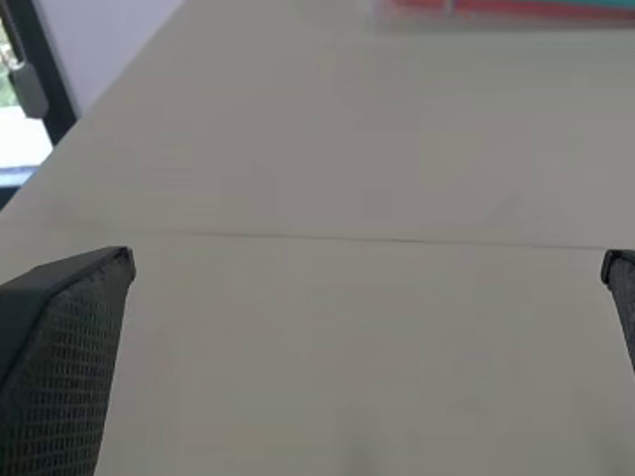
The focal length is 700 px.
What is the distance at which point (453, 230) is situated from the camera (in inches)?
12.16

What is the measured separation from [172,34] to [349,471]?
0.42 metres

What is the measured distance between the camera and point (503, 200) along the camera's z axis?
32.2 centimetres

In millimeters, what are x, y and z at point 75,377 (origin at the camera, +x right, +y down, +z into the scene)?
(-27, 16, 79)

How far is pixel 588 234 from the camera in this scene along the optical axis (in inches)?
11.60

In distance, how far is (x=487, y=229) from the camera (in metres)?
0.31

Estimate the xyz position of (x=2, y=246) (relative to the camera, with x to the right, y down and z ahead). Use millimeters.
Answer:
(-157, 4, 346)

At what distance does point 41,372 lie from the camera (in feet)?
0.23

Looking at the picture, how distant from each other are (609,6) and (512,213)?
0.22 meters

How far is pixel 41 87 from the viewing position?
1060 mm

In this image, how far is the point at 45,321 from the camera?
0.07 m

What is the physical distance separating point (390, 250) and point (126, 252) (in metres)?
0.21

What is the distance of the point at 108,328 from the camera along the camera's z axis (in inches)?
3.69

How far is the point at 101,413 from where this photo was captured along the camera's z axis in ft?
0.29

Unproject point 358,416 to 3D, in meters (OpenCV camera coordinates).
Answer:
(0.013, 0.059, 0.232)
